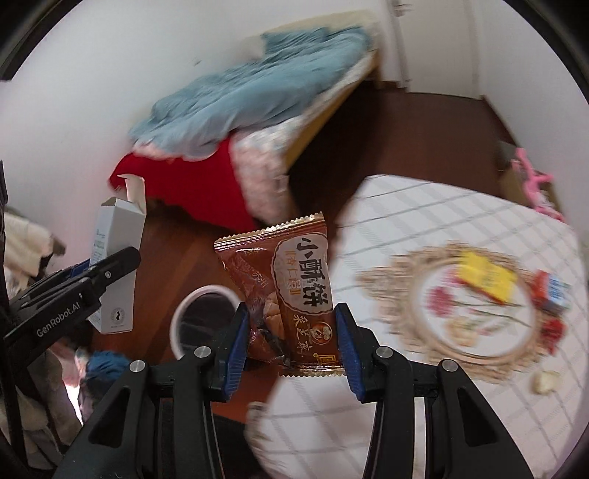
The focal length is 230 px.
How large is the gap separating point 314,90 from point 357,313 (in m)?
0.75

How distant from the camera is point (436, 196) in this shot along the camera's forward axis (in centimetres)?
35.9

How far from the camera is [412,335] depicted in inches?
9.94

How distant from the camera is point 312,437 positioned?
8.40 inches

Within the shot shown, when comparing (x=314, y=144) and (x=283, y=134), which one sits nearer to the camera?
(x=283, y=134)

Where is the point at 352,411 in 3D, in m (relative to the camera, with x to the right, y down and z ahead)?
(0.074, 0.198, 0.221)

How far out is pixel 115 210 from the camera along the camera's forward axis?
16.4cm

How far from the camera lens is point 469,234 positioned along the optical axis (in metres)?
0.30

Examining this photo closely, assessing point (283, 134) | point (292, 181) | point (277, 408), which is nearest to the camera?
point (277, 408)

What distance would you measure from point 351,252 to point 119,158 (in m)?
1.84

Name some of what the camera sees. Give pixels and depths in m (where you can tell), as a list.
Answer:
- pale food scrap (546, 382)
- yellow box (485, 276): 0.242 m
- milk carton (556, 291)
- white checked cloth (502, 408)
- red wrapper (552, 332)
- brown snack packet (294, 283): 0.109 m

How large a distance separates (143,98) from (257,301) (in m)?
2.07

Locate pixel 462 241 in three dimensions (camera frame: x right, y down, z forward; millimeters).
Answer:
(278, -14, 295)

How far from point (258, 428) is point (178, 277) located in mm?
978

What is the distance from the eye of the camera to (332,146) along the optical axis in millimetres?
1285

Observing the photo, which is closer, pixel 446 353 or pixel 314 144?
pixel 446 353

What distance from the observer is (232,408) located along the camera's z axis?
0.63 m

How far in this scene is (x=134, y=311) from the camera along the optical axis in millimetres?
1019
